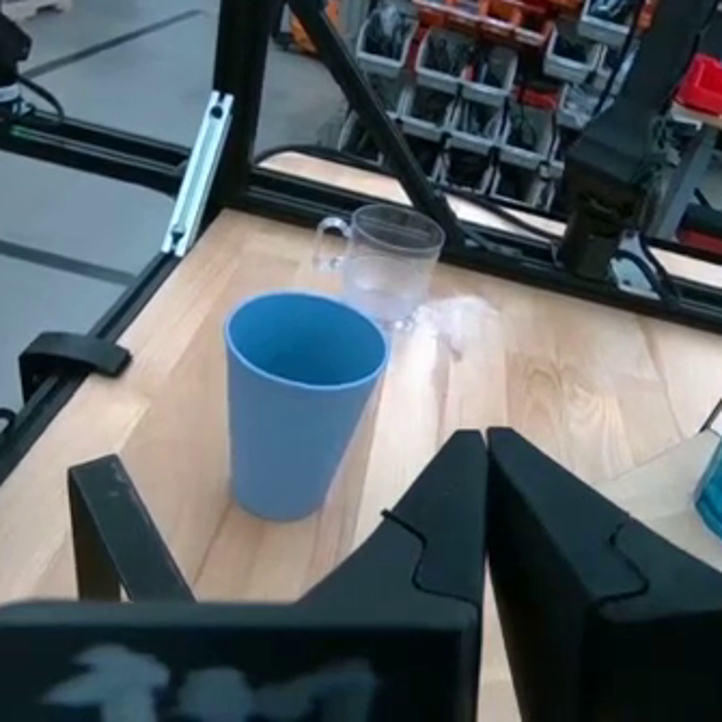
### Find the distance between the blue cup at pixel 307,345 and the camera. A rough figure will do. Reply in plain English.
Maybe 39 centimeters.

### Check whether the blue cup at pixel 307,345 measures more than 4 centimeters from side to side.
yes

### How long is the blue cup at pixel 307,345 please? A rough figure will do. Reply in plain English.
Best guess, 12 centimeters.

